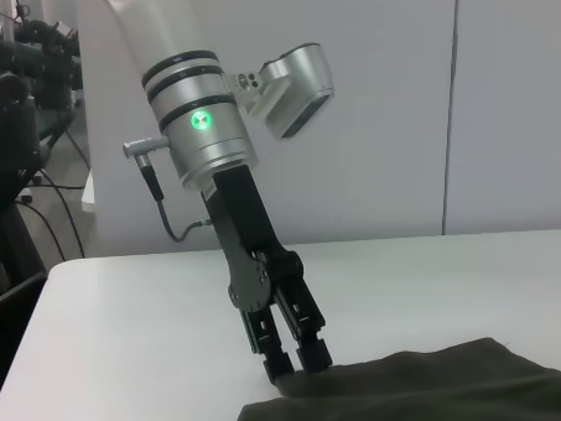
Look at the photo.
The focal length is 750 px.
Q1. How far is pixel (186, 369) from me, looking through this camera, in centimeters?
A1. 56.9 centimeters

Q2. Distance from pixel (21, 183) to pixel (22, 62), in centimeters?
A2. 25.2 centimeters

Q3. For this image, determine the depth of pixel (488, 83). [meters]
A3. 0.836 meters

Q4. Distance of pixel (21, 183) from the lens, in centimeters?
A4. 156.8 centimeters

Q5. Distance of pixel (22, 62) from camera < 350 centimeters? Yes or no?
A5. yes

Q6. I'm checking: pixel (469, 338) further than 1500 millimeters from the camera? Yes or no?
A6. no

